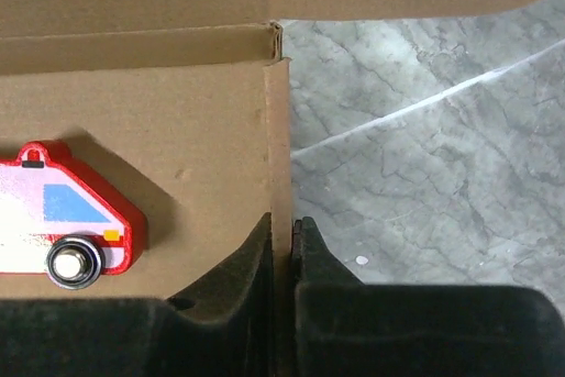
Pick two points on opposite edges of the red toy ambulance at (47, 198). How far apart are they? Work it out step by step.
True size ≈ 3.9 cm
Endpoints: (47, 142), (47, 273)
Apparent size = 273 − 142 = 131 px
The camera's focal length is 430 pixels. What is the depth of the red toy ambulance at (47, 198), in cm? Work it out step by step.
Distance = focal length × true size ÷ apparent size = 430 × 3.9 ÷ 131 = 12.8 cm
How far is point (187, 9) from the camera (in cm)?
13.7
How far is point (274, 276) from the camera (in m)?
0.093
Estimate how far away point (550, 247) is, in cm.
17.5
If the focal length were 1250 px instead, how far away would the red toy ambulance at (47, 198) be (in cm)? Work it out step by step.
Distance = focal length × true size ÷ apparent size = 1250 × 3.9 ÷ 131 = 37.2 cm
